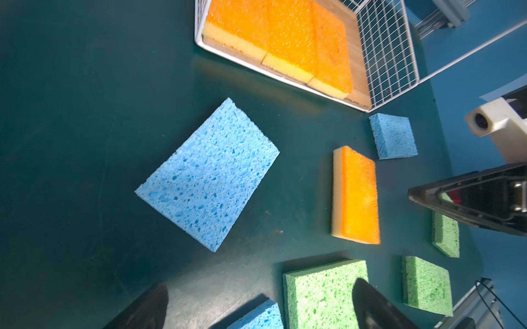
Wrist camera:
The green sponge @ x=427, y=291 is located 350 millimetres from the end effector's fingertips.
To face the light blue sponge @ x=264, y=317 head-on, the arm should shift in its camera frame down.
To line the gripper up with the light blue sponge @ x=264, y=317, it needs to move 6 millimetres to the right.
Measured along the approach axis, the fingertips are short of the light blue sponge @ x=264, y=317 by 36 millimetres.
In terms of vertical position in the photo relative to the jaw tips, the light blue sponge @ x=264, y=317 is further down.
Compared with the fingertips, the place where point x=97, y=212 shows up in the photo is higher.
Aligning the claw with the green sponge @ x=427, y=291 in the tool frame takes 269 millimetres to the right and 186 millimetres down.
